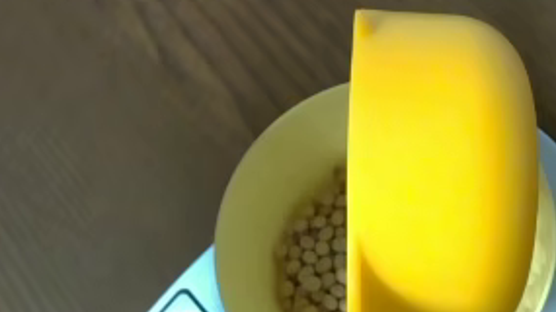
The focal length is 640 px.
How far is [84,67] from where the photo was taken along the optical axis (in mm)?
401

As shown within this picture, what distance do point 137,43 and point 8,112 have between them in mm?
90

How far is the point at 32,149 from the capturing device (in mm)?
389

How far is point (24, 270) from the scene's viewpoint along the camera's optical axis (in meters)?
0.358

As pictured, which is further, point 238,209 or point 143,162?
point 143,162

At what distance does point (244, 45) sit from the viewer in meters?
0.370

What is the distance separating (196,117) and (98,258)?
0.093m

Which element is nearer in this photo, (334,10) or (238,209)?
(238,209)

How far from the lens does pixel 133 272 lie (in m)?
0.335

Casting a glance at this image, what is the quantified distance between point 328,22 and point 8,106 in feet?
0.666

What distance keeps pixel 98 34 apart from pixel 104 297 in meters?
0.166

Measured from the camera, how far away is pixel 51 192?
372 mm

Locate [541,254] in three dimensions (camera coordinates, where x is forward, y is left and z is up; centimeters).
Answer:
(19.6, -8.6, -3.2)

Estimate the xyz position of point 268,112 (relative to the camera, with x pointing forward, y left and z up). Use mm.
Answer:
(347, 4, 23)

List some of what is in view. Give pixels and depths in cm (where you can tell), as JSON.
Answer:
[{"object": "yellow scoop", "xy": [443, 153]}, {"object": "bowl", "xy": [244, 217], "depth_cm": 24.7}]

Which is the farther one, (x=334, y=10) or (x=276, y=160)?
(x=334, y=10)

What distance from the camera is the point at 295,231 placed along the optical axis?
26.5cm

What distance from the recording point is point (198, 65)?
0.375 meters
